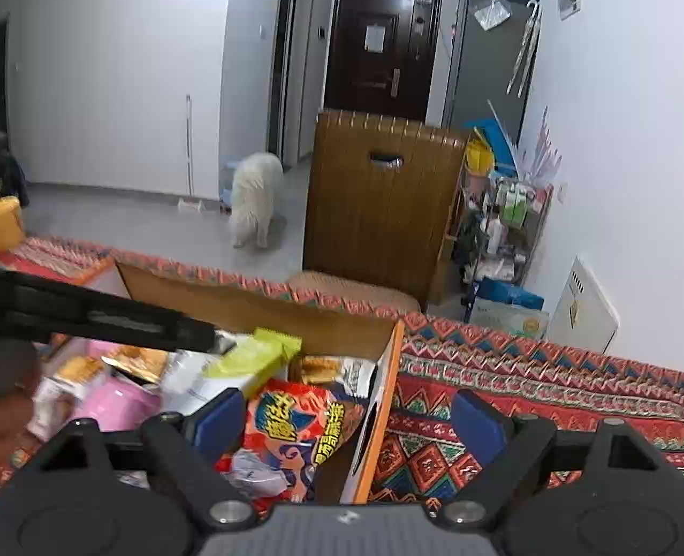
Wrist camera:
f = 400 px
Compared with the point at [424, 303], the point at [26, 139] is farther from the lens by 184.2 cm.
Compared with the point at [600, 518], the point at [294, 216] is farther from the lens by 274.1 cm.
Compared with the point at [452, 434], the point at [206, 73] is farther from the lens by 199.8 cm.
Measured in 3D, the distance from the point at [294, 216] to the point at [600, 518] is 280.6 cm.
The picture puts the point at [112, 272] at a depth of 39.5 cm.
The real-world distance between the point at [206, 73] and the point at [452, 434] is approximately 270.9 cm.
